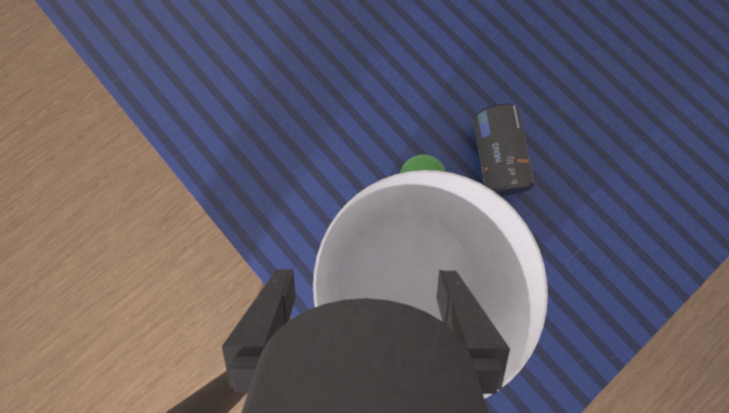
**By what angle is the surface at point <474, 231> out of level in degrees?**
86

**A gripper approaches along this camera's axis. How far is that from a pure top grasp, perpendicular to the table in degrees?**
11

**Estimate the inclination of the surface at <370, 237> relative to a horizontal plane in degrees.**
0

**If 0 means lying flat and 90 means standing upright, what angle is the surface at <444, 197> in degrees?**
88

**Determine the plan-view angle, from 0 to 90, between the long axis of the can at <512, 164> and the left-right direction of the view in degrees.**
83

